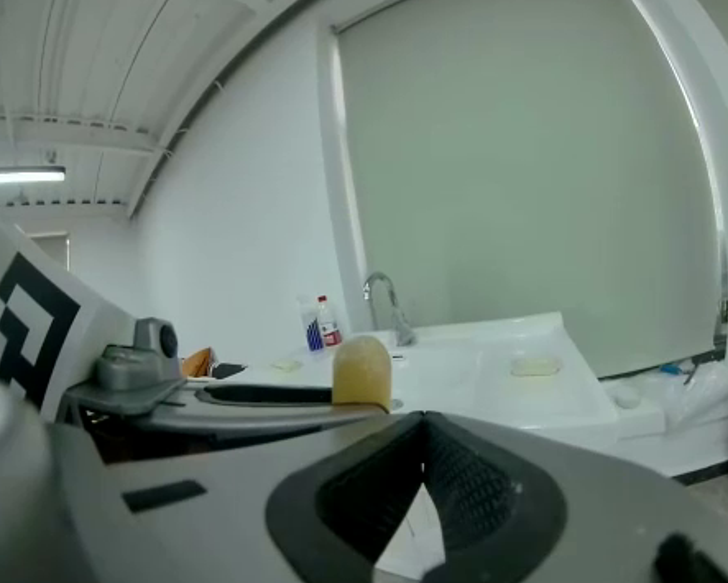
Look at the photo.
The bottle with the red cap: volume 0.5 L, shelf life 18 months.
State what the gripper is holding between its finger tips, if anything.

Nothing; the tips are closed together

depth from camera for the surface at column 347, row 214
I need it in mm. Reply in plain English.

Roughly 1106 mm from the viewpoint.

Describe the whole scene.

A grey gripper with black-lined fingers is in front of a white sink with a curved chrome faucet. Behind the sink are a white wall and a large pale green-grey blind, with two bottles standing near the faucet. A lit strip light hangs from the white ceiling on the left.

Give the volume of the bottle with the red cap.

0.5 L

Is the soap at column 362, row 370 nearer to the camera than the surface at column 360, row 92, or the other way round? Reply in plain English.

The nearer one is the soap at column 362, row 370.

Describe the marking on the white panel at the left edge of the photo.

A black and white geometric, square-shaped marker pattern

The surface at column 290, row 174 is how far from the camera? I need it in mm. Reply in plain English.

The camera is 1120 mm from the surface at column 290, row 174.

